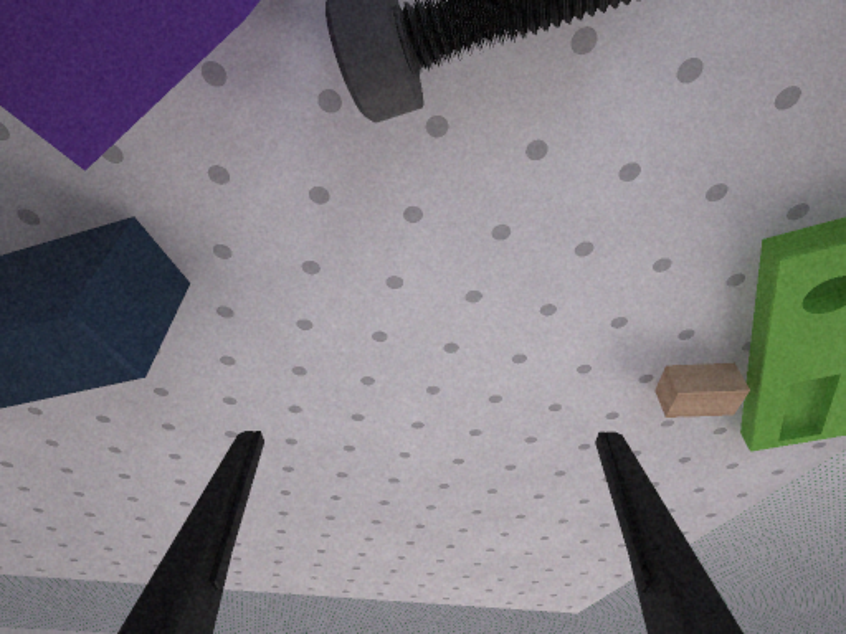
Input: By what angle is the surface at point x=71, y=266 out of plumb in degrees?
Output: 0
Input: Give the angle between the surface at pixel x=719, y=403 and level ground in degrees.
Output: 0
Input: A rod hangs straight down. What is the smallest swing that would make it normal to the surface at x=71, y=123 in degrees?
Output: 0
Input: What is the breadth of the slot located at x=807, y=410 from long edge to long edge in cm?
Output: 2
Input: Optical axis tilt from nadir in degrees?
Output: 45
